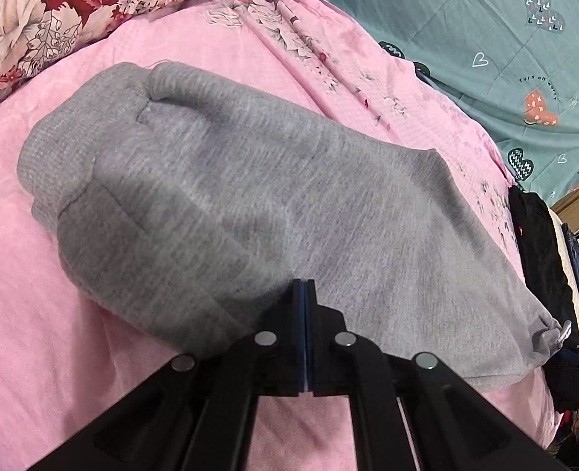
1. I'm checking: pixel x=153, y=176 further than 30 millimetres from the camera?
yes
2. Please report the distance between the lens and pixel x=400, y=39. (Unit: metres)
0.446 metres
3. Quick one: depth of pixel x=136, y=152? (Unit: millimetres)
73 millimetres
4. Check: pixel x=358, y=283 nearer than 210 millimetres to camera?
yes
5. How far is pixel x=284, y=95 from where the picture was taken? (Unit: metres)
0.224 metres
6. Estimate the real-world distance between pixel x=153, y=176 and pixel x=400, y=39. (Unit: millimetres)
650 millimetres
